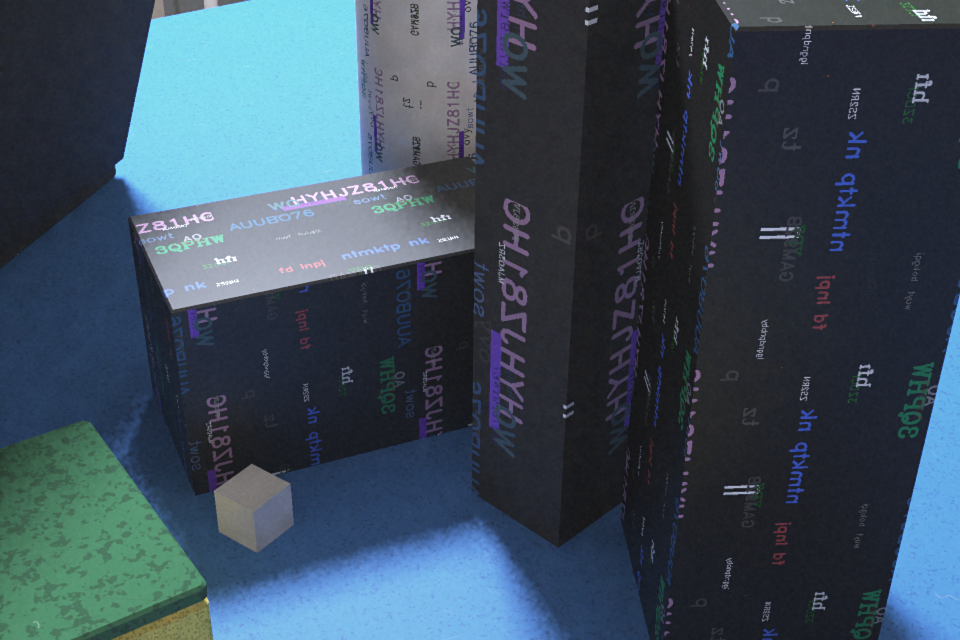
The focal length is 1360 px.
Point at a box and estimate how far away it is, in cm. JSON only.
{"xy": [311, 319], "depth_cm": 44.6}
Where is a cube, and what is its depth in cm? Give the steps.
Position in the image: (254, 507)
Endpoints: (221, 532), (286, 482)
Apparent span = √((286 - 221)² + (532 - 482)²) = 82 px
Actual span ≈ 2.8 cm
Distance from the camera = focal length · actual span / apparent span = 1360 · 2.8 / 82 = 46.4 cm
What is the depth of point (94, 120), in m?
0.611
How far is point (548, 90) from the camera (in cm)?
36.7
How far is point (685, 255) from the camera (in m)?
0.346
